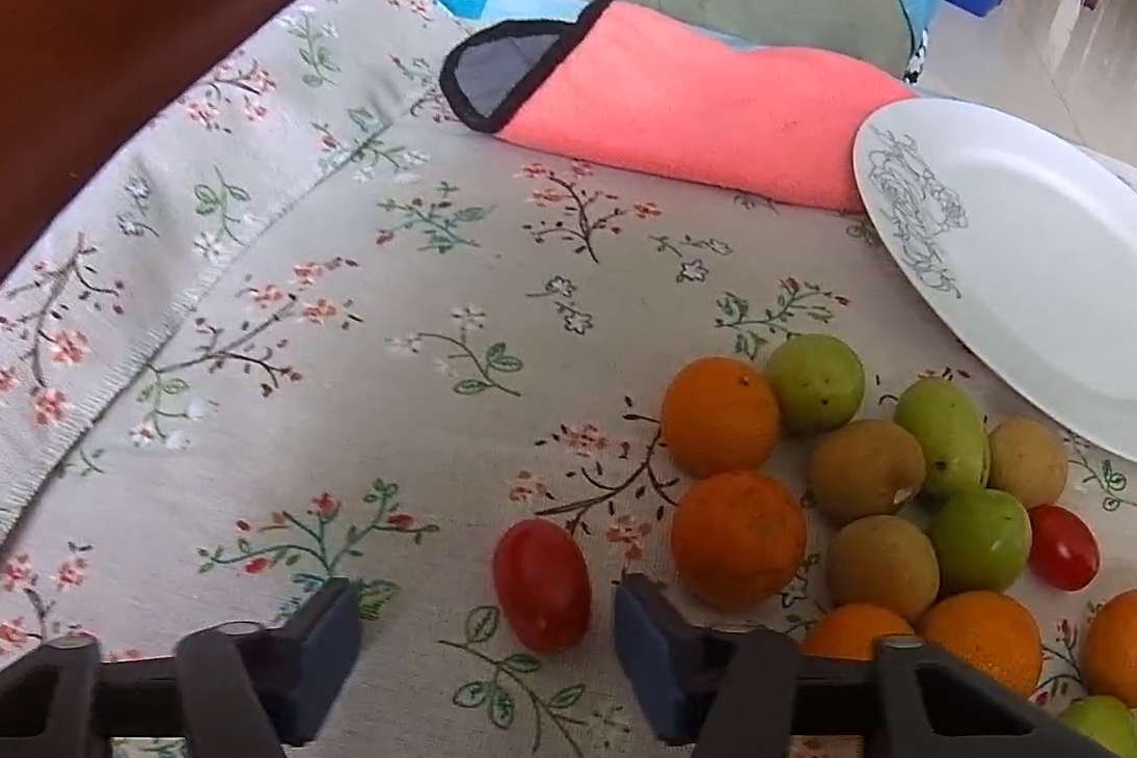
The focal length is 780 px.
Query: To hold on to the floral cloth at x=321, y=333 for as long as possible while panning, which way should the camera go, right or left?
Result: left
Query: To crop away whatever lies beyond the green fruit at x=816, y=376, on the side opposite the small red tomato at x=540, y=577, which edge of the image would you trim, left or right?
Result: right
